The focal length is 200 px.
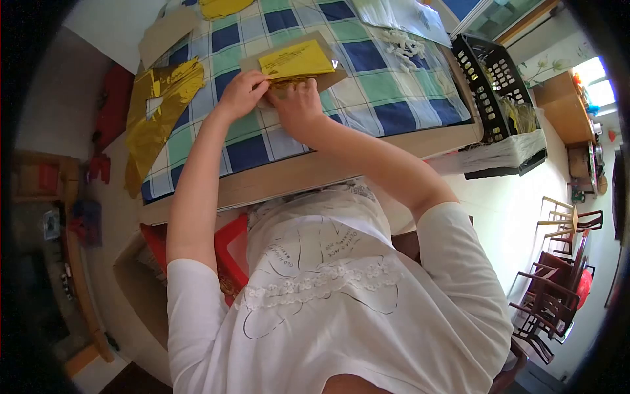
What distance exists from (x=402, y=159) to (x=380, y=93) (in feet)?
0.63

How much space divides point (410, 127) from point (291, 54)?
285 millimetres

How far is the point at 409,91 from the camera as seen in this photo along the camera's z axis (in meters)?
0.36

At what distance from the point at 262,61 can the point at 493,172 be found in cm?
70.1

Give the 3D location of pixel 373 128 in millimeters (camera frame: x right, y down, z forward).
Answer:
(99, -124, 354)

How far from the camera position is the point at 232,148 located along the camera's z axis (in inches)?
13.60

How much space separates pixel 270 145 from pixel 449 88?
463 mm

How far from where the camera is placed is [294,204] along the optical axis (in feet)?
1.52

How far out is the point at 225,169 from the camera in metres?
0.34

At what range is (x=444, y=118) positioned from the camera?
0.36 meters

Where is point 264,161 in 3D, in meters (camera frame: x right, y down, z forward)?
(-0.100, -0.062, 0.350)

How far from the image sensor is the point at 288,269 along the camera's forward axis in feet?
0.89

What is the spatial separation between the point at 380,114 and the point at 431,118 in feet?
0.37

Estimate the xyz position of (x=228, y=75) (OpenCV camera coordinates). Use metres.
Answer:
(-0.198, -0.260, 0.348)

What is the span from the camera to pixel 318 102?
0.959ft

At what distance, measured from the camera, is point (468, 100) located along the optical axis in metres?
0.38

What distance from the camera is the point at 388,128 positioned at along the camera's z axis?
1.178 ft

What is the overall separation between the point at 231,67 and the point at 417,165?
0.41m
